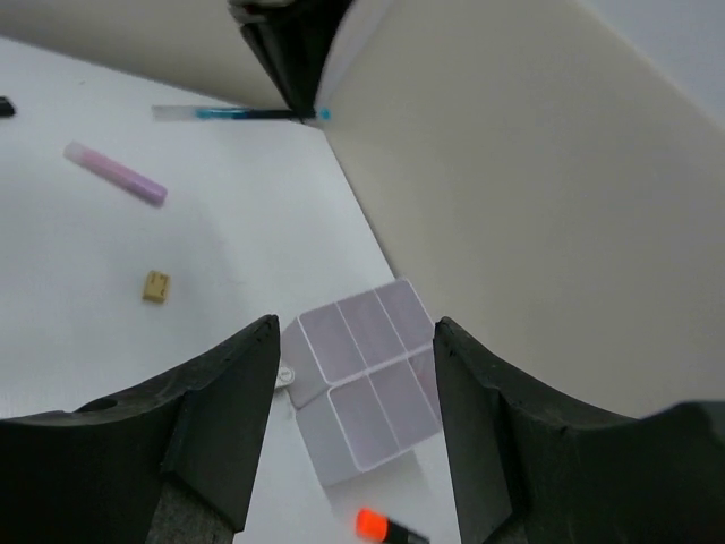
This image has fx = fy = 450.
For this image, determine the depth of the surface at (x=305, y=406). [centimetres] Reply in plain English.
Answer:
I'd estimate 51.9 centimetres.
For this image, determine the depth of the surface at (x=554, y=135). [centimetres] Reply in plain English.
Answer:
I'd estimate 61.2 centimetres.
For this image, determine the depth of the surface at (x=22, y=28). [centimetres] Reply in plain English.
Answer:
I'd estimate 58.6 centimetres.
